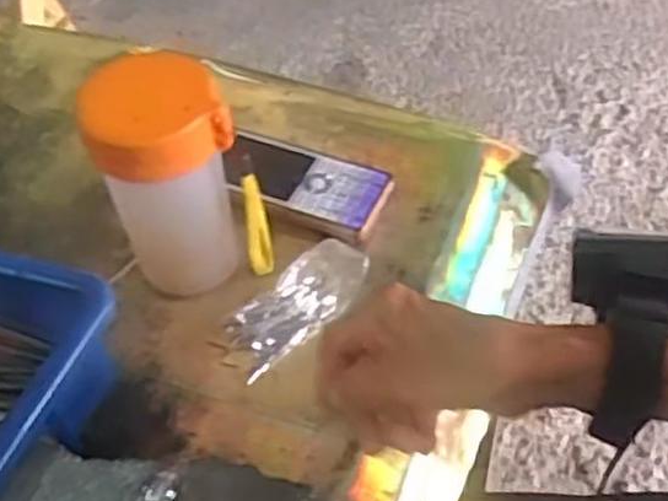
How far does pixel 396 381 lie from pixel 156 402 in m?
0.16

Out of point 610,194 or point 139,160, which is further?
point 610,194

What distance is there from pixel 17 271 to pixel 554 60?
48.49 inches

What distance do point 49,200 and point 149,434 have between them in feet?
0.66

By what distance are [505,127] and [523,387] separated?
3.628 feet

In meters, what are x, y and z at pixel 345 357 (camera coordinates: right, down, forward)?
(0.006, 0.052, 0.413)

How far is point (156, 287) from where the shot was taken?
1.719ft

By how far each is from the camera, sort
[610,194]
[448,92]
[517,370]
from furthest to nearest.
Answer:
[448,92]
[610,194]
[517,370]

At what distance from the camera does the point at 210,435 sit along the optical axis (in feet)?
1.50

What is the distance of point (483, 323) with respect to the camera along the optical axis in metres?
0.37

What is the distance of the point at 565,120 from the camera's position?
1.41m

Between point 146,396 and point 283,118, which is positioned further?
point 283,118

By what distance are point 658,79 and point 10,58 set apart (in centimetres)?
112.2

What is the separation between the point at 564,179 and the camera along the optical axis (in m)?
0.61

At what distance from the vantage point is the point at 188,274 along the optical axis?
20.37 inches

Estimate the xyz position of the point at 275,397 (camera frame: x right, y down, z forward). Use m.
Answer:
(-0.032, 0.081, 0.473)

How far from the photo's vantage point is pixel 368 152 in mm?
600

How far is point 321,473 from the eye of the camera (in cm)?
44.4

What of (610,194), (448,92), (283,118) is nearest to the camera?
(283,118)

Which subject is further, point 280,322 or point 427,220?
point 427,220

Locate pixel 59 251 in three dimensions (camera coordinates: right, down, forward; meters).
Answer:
(-0.175, 0.001, 0.560)

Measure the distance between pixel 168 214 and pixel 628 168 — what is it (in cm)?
100.8

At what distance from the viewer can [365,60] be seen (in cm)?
153.9
